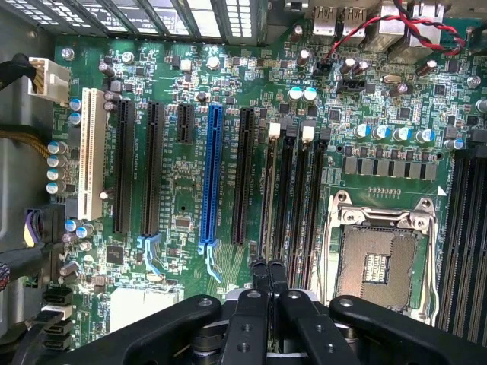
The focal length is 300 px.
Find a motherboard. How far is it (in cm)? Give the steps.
Location: (214, 159)
Edges: (50, 192), (454, 167)
Apparent size = √((454 - 50)² + (192 - 167)²) = 405 px
True size ≈ 27.2 cm
Depth = focal length × true size / apparent size = 300 × 27.2 / 405 = 20.1 cm
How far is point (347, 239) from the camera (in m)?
0.201
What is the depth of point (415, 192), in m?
0.199
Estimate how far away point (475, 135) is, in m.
0.190
